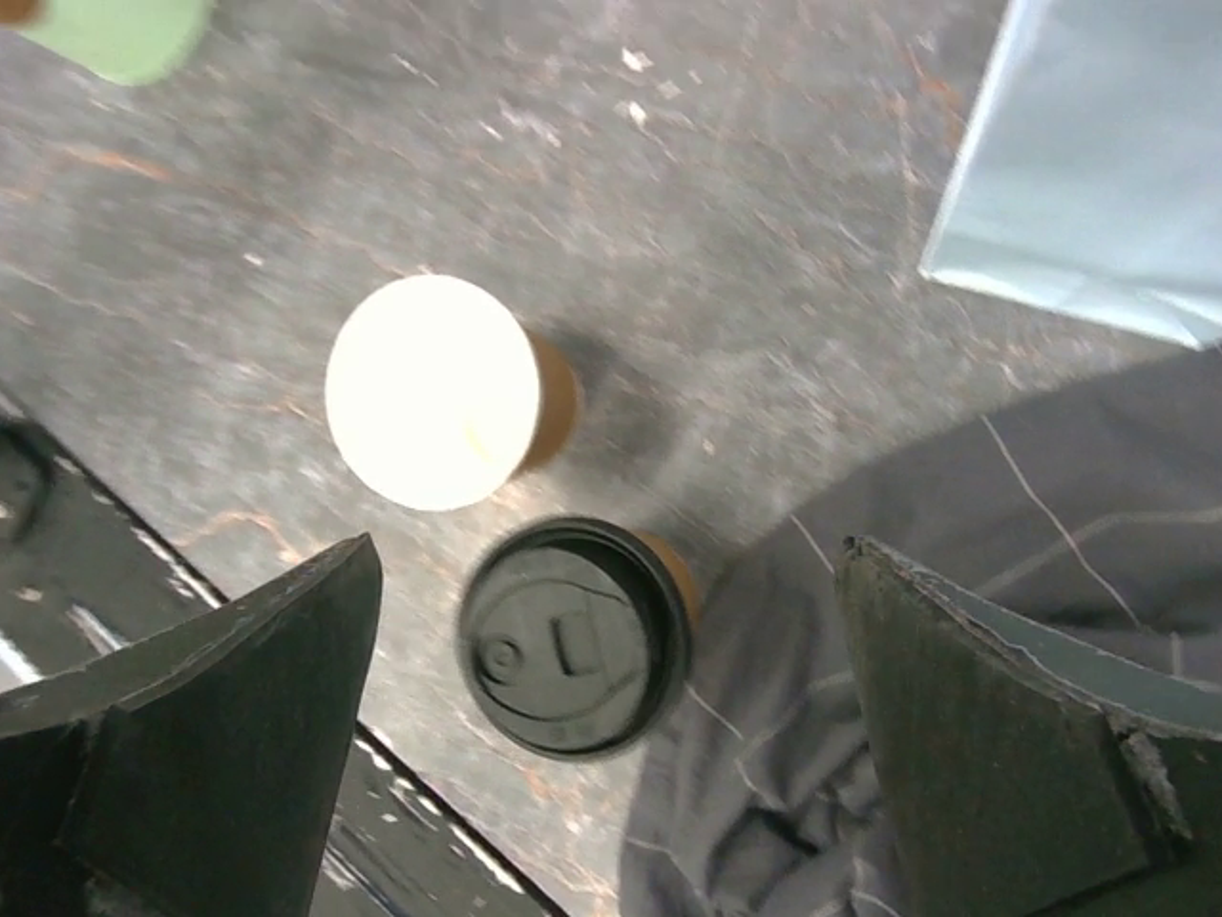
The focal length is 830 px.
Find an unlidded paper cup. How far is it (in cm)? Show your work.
Location: (453, 390)
Edge pixels: (371, 485), (511, 314)
Size in the image = sqrt((511 - 371)**2 + (485 - 314)**2) = 221 px
True size ~ 8.7 cm
Depth = focal length * true size / size in the image = 830 * 8.7 / 221 = 32.7 cm
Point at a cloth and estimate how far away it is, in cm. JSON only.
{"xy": [1173, 507], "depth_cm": 30.5}
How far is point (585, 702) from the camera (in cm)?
28.8
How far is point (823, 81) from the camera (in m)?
0.362
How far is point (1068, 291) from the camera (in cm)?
33.2
